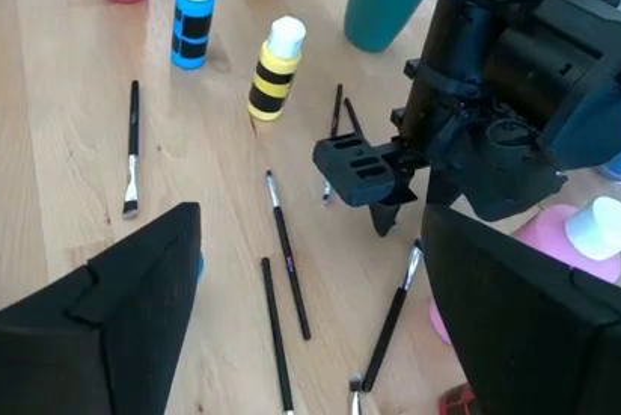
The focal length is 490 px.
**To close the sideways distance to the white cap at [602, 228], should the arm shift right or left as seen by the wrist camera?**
Right.

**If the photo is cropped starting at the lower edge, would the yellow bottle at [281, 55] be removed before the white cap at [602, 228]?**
No.

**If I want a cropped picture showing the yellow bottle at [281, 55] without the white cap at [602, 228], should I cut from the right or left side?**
Right.

